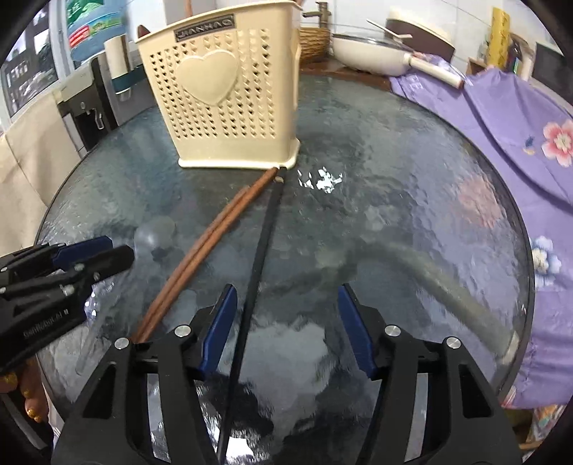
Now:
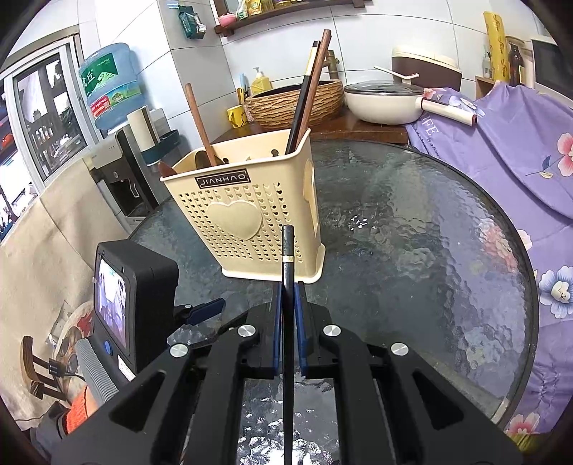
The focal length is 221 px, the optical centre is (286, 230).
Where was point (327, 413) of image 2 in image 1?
[305, 330]
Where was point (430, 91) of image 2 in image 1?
[420, 54]
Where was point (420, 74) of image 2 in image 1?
[413, 37]
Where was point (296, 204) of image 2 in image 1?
[281, 53]
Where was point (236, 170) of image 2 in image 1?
[222, 16]
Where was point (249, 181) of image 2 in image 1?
[233, 26]
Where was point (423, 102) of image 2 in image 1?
[412, 59]
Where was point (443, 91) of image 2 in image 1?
[433, 57]
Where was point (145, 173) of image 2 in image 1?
[112, 101]
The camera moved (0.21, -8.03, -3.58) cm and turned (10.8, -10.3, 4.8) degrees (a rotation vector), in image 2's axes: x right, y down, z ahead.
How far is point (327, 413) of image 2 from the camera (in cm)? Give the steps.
In image 1: (305, 330)
Lens distortion: too large to triangulate
Depth ~ 13.9 cm
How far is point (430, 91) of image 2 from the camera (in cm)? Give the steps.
In image 1: (420, 54)
Lens distortion: too large to triangulate
Depth ~ 53.0 cm
